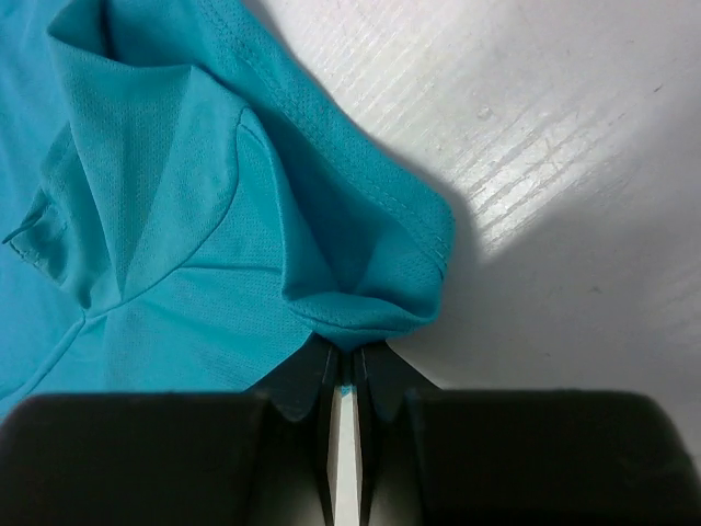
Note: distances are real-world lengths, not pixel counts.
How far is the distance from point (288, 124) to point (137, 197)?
0.263 ft

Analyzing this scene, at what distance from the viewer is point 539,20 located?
0.10 metres

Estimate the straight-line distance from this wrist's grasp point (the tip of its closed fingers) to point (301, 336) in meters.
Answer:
0.01

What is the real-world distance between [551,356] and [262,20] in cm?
14.1

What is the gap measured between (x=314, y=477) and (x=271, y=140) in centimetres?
10.2

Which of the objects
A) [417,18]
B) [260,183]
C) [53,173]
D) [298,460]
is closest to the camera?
[298,460]

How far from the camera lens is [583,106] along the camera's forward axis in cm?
10.1

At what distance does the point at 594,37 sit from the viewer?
97 millimetres

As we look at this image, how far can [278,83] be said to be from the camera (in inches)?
5.46

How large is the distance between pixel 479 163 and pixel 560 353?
0.185ft

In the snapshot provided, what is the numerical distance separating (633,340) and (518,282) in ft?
0.10

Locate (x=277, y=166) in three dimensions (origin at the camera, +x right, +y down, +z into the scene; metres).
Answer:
(-0.022, -0.030, 0.135)

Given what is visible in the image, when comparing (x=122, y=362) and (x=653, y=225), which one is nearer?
(x=653, y=225)

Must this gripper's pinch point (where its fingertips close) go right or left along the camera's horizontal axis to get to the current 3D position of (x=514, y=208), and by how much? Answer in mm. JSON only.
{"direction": "right", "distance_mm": 47}

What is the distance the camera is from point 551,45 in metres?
0.10

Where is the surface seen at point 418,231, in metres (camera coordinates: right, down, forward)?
(0.020, -0.008, 0.123)

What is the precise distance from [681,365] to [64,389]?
1.016 ft

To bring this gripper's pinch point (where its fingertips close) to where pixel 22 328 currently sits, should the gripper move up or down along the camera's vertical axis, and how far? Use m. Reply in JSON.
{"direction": "down", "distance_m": 0.026}

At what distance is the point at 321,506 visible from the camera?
0.08 metres

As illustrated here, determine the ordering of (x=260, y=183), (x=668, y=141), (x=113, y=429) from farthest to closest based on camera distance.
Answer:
(x=260, y=183) → (x=668, y=141) → (x=113, y=429)

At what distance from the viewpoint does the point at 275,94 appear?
0.14 meters

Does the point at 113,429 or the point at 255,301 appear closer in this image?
the point at 113,429

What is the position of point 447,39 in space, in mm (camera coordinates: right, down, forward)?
(27, -59, 115)

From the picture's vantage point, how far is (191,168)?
163mm

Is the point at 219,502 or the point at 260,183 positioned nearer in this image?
the point at 219,502

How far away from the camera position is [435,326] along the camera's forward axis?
13.6cm

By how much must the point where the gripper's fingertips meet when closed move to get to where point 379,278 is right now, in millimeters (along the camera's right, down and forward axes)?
(12, -13, -18)
